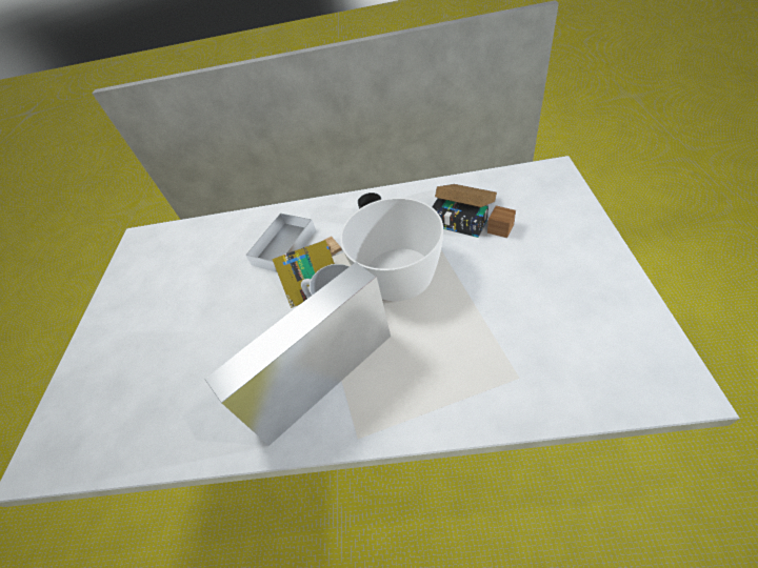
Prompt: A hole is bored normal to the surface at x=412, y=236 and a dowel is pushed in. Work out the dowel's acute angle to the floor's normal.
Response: Around 76 degrees

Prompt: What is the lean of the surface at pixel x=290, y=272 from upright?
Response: Around 50 degrees

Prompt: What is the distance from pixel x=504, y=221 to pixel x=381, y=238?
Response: Around 23.9 centimeters

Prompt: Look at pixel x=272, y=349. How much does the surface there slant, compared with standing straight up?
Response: Around 90 degrees

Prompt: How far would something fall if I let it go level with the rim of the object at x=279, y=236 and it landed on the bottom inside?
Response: Around 3.0 centimeters

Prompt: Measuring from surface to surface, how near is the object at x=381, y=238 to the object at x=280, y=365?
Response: Around 2.9 centimeters

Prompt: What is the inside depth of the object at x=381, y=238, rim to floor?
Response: Around 11.1 centimeters

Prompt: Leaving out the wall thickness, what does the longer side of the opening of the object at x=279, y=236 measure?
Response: Around 13.1 centimeters

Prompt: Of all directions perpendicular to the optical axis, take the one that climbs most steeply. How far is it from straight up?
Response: Around 50 degrees

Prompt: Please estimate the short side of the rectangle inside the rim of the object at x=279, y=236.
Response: Around 8.1 centimeters

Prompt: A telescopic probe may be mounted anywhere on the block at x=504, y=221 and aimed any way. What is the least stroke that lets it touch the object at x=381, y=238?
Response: Around 12.1 centimeters

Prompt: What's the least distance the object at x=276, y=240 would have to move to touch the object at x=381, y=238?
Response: Around 14.9 centimeters

